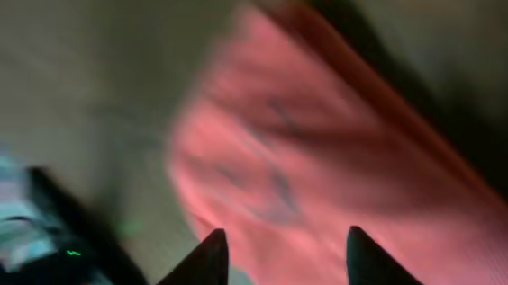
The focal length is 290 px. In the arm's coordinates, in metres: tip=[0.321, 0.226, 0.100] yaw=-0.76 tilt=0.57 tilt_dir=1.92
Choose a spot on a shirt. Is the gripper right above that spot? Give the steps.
Shirt: pixel (360, 191)
Where the gripper would land: (372, 171)
Offset right in the image ≈ -0.007 m
Offset up in the image ≈ -0.015 m
Image right, in the arm's axes = (cos(yaw), sin(yaw)) = (cos(-0.76), sin(-0.76)) = (0.725, -0.689)
Image up, in the arm's axes = (-sin(yaw), cos(yaw)) = (0.689, 0.725)
Move = offset right × image right + offset up × image up = -0.007 × (0.725, -0.689) + (-0.015) × (0.689, 0.725) = (-0.015, -0.006) m
Target = tip + move = (0.321, 0.226) + (-0.015, -0.006) = (0.306, 0.220) m
Length of the move = √((-0.015)² + (-0.006)²) = 0.016 m
Lined up (within 0.02 m)? 0.016 < 0.02, so yes
